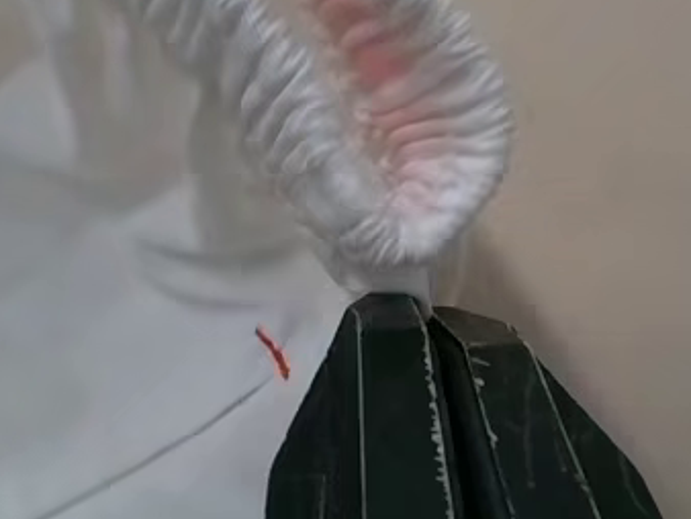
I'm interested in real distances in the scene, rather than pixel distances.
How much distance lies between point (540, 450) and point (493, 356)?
0.011 meters

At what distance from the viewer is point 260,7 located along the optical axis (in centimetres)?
8.5

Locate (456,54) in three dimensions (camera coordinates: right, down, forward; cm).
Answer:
(1.2, -2.2, 8.7)

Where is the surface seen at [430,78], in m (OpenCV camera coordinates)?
(0.009, -0.020, 0.088)

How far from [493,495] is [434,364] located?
1.4cm

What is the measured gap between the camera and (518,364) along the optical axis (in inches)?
2.79

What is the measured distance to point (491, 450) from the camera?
0.063 metres

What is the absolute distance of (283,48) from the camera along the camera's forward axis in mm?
85

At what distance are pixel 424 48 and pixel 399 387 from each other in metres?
0.039

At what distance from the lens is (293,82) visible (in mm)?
84

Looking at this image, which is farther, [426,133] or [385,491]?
[426,133]

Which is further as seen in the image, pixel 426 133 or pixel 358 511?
pixel 426 133

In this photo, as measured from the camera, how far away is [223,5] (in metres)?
0.084

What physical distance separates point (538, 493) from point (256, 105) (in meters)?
0.048

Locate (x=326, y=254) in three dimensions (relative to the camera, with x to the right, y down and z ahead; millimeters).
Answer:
(-2, -1, 87)

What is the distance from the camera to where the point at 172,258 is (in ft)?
0.449

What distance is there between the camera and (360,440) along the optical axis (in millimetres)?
64

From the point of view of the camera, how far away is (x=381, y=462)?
0.202 feet
